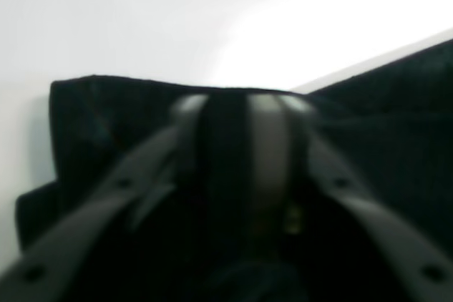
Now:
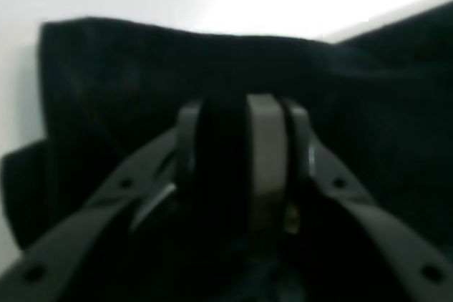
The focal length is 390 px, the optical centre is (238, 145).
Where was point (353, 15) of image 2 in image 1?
[329, 69]
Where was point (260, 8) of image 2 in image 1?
[247, 63]
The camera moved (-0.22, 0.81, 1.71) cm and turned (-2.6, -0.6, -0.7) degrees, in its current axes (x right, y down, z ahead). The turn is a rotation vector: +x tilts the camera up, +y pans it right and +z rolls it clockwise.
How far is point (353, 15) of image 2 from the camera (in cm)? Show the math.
In image 1: (329, 69)
Lens distortion: small
Without the rotation = (329, 69) rotated by (2.6, 0.6, 0.7) degrees = (335, 51)
Shift in y = 51 - 15 = 36 px
Pixels from centre = 51 - 145 = -94 px
Depth = (focal length * move down - pixels from centre * move ahead) / shift = (390 * 0.81 - (-94) * 1.71) / 36 = (315.9 - (-160.74)) / 36 = 476.64 / 36 = 13.2 cm
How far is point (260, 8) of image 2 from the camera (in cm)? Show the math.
In image 1: (247, 63)
Lens distortion: small
Without the rotation = (247, 63) rotated by (2.6, 0.6, 0.7) degrees = (252, 44)
Shift in y = 44 - 8 = 36 px
Pixels from centre = 44 - 145 = -101 px
Depth = (focal length * move down - pixels from centre * move ahead) / shift = (390 * 0.81 - (-101) * 1.71) / 36 = (315.9 - (-172.71)) / 36 = 488.61 / 36 = 13.6 cm
